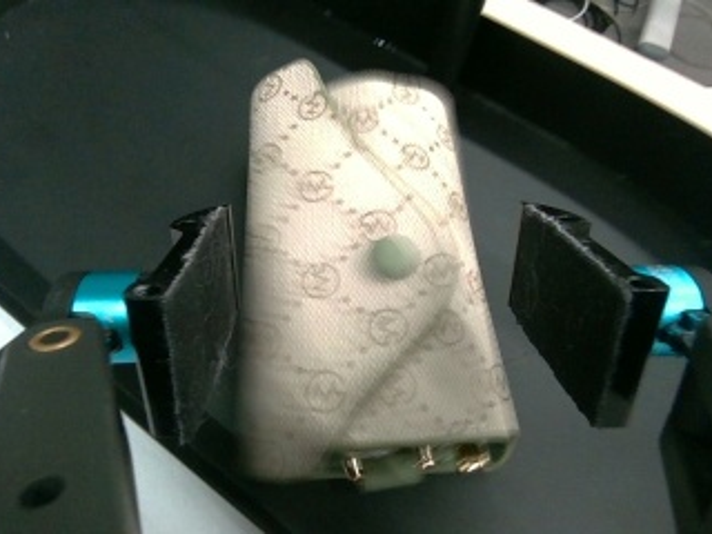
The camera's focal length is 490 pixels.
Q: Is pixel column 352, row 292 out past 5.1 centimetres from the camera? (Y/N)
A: Y
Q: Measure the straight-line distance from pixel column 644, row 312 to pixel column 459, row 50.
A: 11.9 centimetres
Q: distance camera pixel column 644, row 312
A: 7.4 centimetres
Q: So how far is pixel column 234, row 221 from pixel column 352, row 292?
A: 5.6 centimetres
